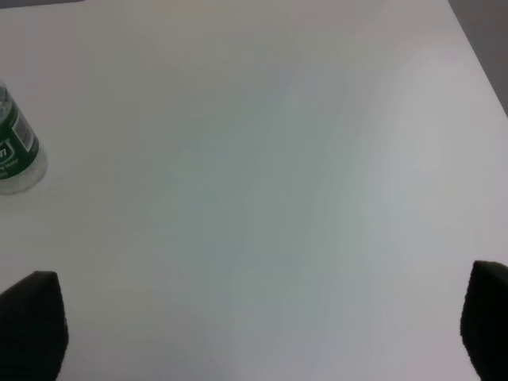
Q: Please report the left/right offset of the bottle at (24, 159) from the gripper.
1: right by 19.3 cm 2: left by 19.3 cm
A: 2: left by 19.3 cm
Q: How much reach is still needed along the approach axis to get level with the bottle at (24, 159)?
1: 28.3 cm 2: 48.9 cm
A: 1: 28.3 cm
